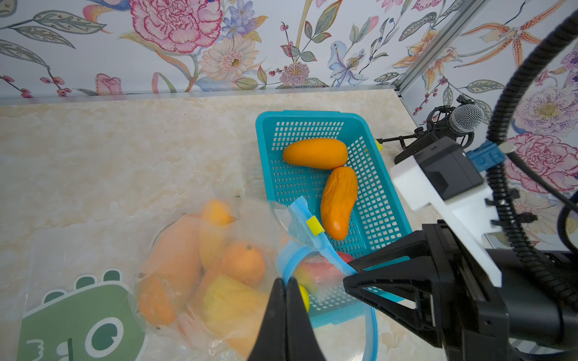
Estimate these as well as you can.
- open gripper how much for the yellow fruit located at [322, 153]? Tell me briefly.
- The estimated width of the yellow fruit located at [322, 153] is 6.0 cm.
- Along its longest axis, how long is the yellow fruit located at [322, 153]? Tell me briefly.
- Measured end to end, the yellow fruit located at [322, 153] is approximately 14.6 cm.
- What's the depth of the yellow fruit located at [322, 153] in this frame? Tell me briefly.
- The camera sees the yellow fruit located at [322, 153] at a depth of 43.9 cm.
